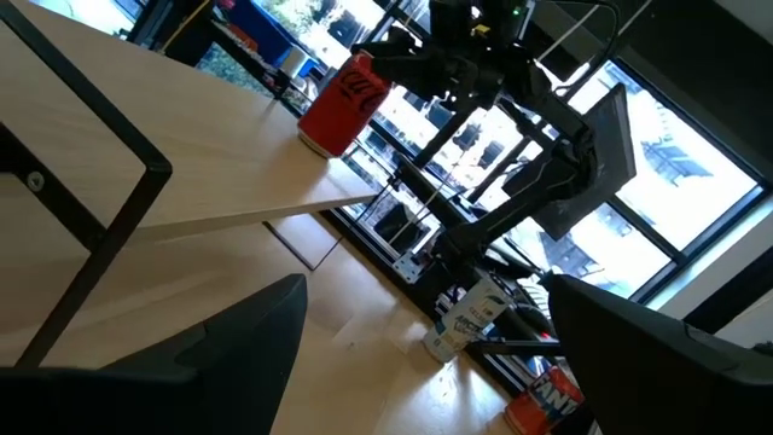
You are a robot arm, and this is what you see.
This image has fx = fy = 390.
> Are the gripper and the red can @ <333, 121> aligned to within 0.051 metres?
No
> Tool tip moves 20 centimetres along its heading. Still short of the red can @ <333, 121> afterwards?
Yes
